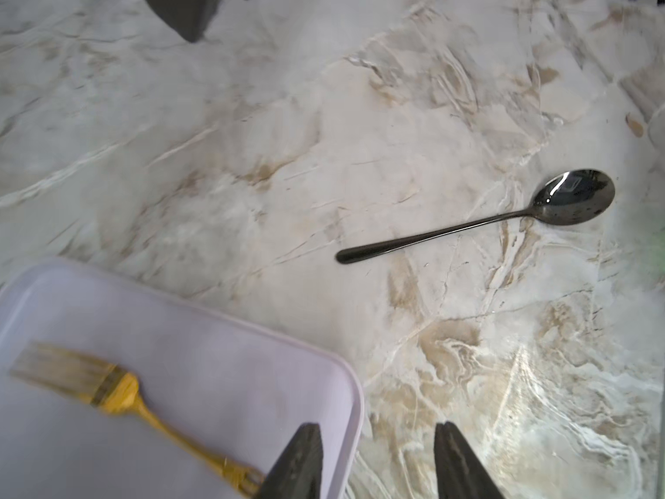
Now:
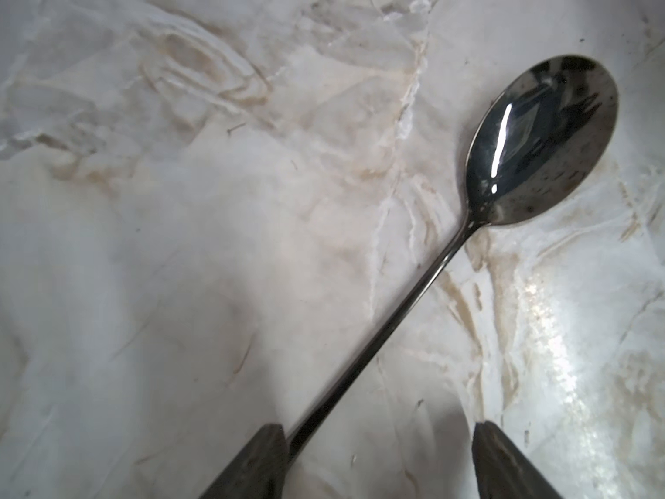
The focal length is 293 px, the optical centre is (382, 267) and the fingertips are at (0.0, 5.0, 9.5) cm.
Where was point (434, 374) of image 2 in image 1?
[479, 257]
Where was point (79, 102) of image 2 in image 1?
[397, 64]
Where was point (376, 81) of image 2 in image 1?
[522, 137]
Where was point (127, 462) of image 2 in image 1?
[334, 204]
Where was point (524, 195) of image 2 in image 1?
[556, 212]
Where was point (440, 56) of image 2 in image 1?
[555, 145]
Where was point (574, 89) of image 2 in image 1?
[599, 186]
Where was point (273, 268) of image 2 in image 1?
[437, 175]
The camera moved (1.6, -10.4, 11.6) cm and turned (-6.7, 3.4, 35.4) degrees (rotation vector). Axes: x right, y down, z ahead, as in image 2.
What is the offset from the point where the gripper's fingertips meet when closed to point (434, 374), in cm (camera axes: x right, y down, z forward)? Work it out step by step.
Same point in image 1: (479, 257)
Lens distortion: small
Corrected for the turn = (479, 257) rotated by (6.7, -3.4, -35.4) degrees = (429, 175)
Shift in y = 175 - 374 = -199 px
Pixels from centre = 175 - 267 = -92 px
Depth = (focal length * move down - pixels from centre * move ahead) / shift = (293 * (-10.4) - (-92) * 11.6) / (-199) = (-3047.2 - (-1067.2)) / (-199) = -1980 / (-199) = 9.9 cm
Right of the camera: about 1.8 cm
Down from the camera: about 3.4 cm
Offset = (right, down, depth) - fingertips = (1.8, 3.4, 9.9) - (0.0, 5.0, 9.5) = (1.8, -1.6, 0.4) cm
Is that point where the fingertips would close? maybe
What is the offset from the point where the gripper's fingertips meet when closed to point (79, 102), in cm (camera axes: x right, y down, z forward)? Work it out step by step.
Same point in image 1: (397, 64)
Lens distortion: small, but non-square pixels can throw off triangulation
Depth: about 12.2 cm
Right of the camera: about -12.7 cm
Down from the camera: about -6.5 cm
Offset = (right, down, depth) - fingertips = (-12.7, -6.5, 12.2) - (0.0, 5.0, 9.5) = (-12.7, -11.5, 2.7) cm
Is that point where the fingertips would close? no
